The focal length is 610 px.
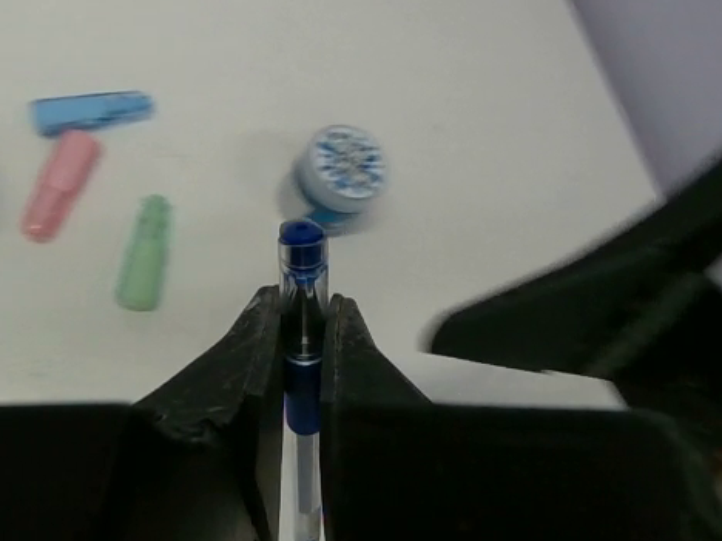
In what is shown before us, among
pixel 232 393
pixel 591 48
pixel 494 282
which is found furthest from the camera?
pixel 591 48

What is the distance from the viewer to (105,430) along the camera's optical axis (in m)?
0.03

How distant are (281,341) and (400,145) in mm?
464

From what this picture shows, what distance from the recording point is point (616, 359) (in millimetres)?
203

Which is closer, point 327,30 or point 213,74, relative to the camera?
point 213,74

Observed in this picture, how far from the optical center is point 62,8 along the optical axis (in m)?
0.45

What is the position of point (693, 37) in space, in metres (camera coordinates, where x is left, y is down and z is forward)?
(-0.384, -0.269, 0.698)

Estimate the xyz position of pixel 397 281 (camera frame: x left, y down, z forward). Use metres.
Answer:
(-0.029, 0.009, 0.506)

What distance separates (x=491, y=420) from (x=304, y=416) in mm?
44

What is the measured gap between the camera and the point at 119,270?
0.41 meters

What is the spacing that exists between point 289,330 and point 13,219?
34.4cm

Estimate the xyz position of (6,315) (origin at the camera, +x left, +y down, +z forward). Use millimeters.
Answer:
(220, 28, 366)

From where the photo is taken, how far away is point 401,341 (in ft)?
1.60

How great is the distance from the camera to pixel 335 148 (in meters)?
0.44

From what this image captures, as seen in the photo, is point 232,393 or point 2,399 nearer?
point 232,393

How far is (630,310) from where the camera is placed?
19.0cm

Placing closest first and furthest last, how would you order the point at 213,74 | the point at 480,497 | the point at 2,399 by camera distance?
the point at 480,497 → the point at 2,399 → the point at 213,74

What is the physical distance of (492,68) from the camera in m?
0.66

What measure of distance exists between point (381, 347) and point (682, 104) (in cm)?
50.8

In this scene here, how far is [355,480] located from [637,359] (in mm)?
190

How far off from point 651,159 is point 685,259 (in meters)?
0.65

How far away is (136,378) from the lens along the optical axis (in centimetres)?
38.9

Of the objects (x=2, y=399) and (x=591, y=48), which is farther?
(x=591, y=48)
